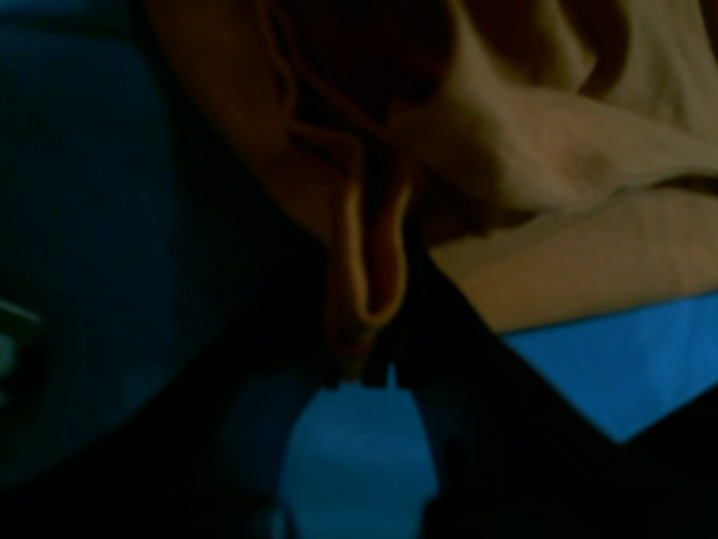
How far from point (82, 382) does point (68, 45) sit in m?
0.064

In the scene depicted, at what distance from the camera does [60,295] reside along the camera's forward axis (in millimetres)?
80

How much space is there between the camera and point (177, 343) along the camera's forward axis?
0.091 m

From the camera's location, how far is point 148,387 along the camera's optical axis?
9.0cm

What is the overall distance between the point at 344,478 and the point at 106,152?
10.5 centimetres

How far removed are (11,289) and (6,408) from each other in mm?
23

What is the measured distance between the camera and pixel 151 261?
8.5cm

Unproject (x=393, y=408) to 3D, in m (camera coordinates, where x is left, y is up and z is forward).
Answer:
(-0.011, -0.043, 0.126)

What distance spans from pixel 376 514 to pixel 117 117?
13.1 centimetres

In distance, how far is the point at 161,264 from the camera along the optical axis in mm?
86

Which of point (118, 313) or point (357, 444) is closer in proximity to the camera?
point (118, 313)

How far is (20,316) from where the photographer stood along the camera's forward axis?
2.96 inches

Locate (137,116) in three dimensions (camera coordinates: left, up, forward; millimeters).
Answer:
(43, 29, 79)

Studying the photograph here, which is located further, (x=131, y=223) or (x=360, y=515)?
(x=360, y=515)

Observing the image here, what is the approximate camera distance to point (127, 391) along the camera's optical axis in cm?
8.8

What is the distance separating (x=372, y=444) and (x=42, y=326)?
0.090 meters

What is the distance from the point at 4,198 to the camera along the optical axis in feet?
0.241

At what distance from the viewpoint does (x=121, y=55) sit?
0.077 meters

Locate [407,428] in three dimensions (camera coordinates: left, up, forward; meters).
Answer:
(-0.016, -0.051, 0.130)

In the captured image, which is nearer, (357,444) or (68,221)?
(68,221)
